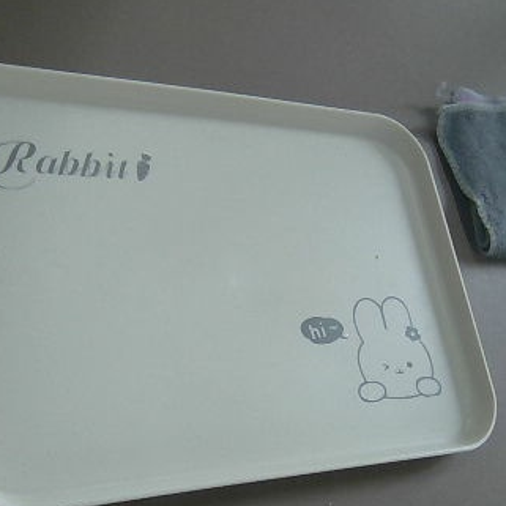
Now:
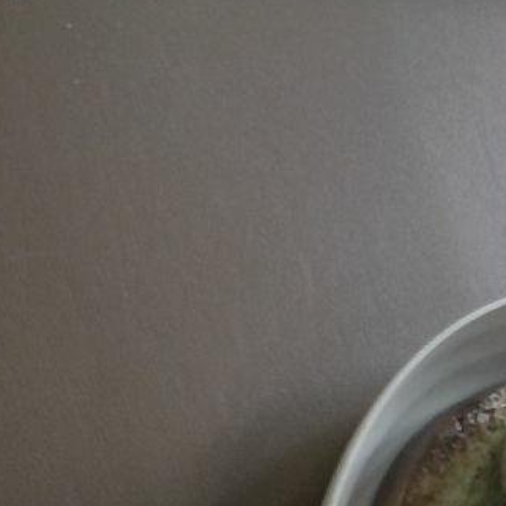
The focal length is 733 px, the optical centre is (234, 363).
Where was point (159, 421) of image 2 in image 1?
out of view
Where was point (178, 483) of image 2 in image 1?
out of view
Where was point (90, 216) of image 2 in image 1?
out of view
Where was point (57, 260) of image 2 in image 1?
out of view
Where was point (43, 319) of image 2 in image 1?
out of view
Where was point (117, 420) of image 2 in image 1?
out of view
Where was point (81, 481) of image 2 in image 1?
out of view
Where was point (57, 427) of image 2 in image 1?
out of view
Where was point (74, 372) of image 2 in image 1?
out of view
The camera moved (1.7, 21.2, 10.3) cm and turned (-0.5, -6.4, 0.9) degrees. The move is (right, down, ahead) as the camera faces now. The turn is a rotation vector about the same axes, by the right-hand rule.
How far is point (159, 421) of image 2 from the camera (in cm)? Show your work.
Same point in image 1: out of view, so can't triangulate
Estimated depth ~ 17.6 cm
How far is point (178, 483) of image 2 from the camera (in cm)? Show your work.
Same point in image 1: out of view, so can't triangulate
Estimated depth ~ 17.2 cm
